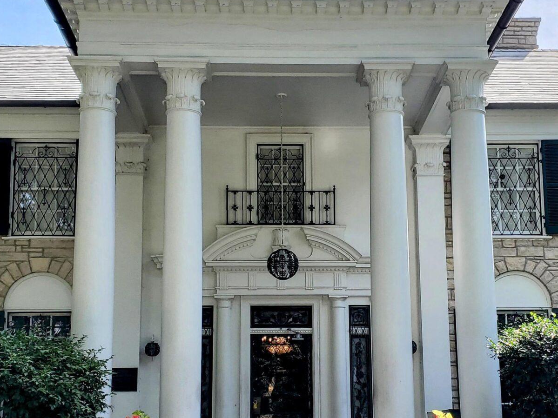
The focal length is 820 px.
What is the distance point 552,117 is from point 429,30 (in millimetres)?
3694

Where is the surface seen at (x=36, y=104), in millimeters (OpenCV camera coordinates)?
(-3681, -1570, 12709)

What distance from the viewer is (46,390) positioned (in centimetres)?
861

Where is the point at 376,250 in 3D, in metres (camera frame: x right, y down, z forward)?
(1.20, 0.51, 9.97)

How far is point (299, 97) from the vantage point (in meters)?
12.0

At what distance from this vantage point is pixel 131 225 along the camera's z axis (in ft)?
41.1

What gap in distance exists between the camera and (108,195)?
10029 mm

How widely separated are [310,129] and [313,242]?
1862 millimetres

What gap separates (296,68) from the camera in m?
10.5

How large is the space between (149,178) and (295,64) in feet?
11.6

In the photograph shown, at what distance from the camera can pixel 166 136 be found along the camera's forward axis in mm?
10753

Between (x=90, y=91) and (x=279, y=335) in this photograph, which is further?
(x=279, y=335)

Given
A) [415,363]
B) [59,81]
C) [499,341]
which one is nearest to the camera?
[499,341]

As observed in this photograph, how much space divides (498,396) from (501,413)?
1.31 feet

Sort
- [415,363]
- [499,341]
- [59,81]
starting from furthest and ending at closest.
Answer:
[59,81], [415,363], [499,341]

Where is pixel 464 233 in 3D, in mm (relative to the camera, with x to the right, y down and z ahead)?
(2328, 308, 10244)

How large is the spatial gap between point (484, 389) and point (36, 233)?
7.03m

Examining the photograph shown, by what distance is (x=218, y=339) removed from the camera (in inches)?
480

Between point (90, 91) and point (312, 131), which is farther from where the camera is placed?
point (312, 131)

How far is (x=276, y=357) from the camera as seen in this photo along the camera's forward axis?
1231 centimetres

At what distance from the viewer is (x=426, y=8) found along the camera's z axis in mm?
10347

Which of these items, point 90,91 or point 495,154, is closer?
point 90,91

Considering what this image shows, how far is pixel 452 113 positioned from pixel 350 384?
4.28 m
